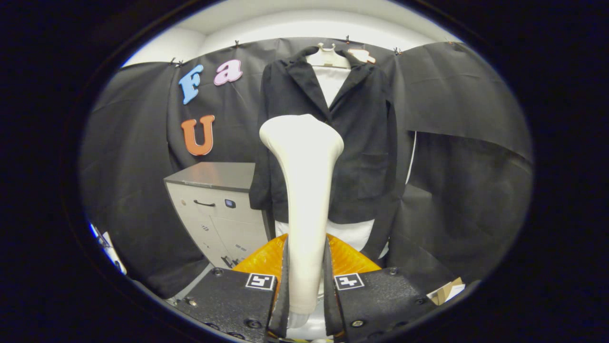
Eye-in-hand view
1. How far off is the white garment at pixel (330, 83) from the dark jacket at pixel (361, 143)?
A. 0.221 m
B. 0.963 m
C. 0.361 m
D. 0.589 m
A.
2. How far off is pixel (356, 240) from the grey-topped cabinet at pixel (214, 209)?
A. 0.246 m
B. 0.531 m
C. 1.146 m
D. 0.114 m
B.
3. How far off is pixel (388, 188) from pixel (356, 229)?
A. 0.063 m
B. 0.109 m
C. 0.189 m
C.
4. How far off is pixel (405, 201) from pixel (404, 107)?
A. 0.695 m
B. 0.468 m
A.
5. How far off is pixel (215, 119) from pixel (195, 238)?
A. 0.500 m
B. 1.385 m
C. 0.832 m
C.
